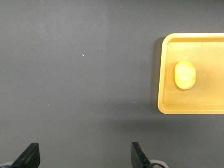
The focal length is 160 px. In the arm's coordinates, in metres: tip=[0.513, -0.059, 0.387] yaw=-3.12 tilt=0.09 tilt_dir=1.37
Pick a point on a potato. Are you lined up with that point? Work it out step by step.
Potato: pixel (185, 75)
Where the gripper would land: (95, 91)
Offset right in the picture ≈ 0.282 m
Offset up in the picture ≈ 0.057 m
Picture right, in the arm's axes = (cos(yaw), sin(yaw)) = (cos(-3.12), sin(-3.12)) = (-1.000, -0.022)
Picture up, in the arm's axes = (-sin(yaw), cos(yaw)) = (0.022, -1.000)
Move = offset right × picture right + offset up × picture up = 0.282 × (-1.000, -0.022) + 0.057 × (0.022, -1.000) = (-0.281, -0.063) m
Target = tip + move = (0.513, -0.059) + (-0.281, -0.063) = (0.232, -0.122) m
Length of the move = √((-0.281)² + (-0.063)²) = 0.288 m
Lined up (within 0.02 m)? 0.288 ≥ 0.02, so no
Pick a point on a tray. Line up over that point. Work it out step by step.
Tray: pixel (162, 75)
Where the gripper would land: (95, 91)
Offset right in the picture ≈ 0.222 m
Offset up in the picture ≈ 0.053 m
Picture right, in the arm's axes = (cos(yaw), sin(yaw)) = (cos(-3.12), sin(-3.12)) = (-1.000, -0.022)
Picture up, in the arm's axes = (-sin(yaw), cos(yaw)) = (0.022, -1.000)
Move = offset right × picture right + offset up × picture up = 0.222 × (-1.000, -0.022) + 0.053 × (0.022, -1.000) = (-0.221, -0.058) m
Target = tip + move = (0.513, -0.059) + (-0.221, -0.058) = (0.292, -0.117) m
Length of the move = √((-0.221)² + (-0.058)²) = 0.228 m
Lined up already (within 0.02 m)? 0.228 ≥ 0.02, so no
